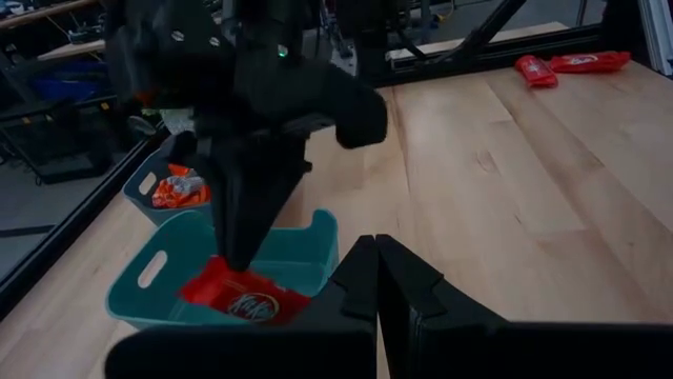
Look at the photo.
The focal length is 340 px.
Point (594, 165) lies at roughly 12.7 inches from the camera.
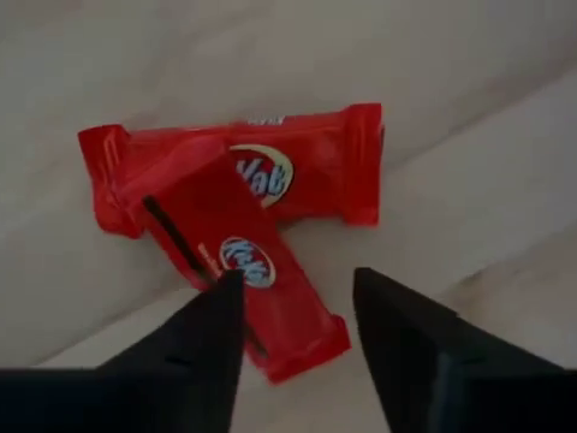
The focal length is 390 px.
Point (320, 410) lies at roughly 5.8 inches from the camera.
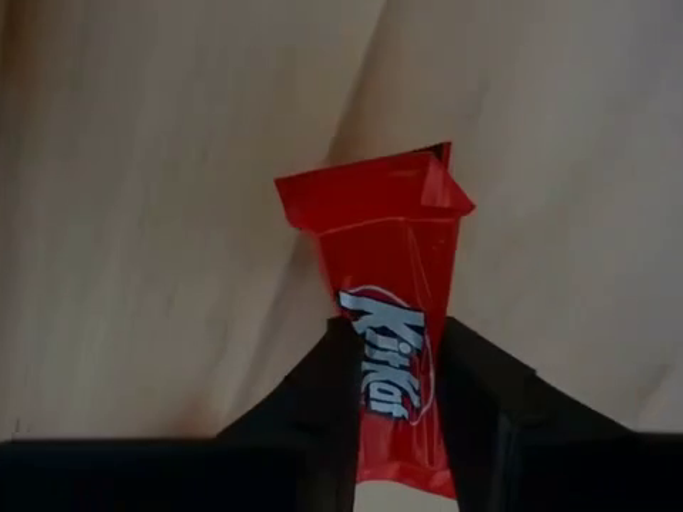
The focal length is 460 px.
Point (643, 369) lies at roughly 6.0 inches from the camera.
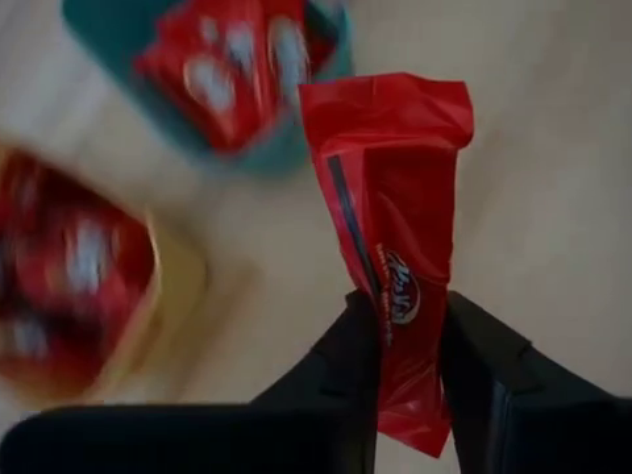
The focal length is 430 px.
Point (37, 182) lies at roughly 9.5 inches from the camera.
